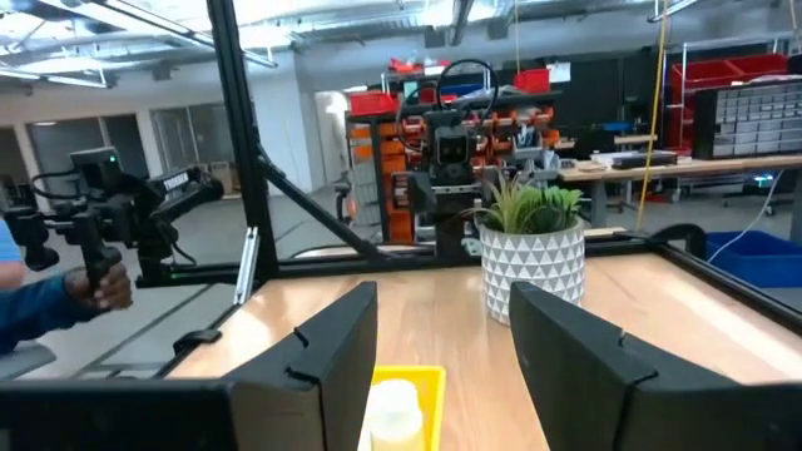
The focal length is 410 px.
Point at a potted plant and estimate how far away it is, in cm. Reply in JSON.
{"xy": [530, 223], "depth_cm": 49.2}
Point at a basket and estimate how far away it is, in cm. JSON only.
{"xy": [427, 376], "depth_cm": 38.5}
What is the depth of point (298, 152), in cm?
512.8
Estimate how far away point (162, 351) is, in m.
2.264
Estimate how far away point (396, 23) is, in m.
4.602
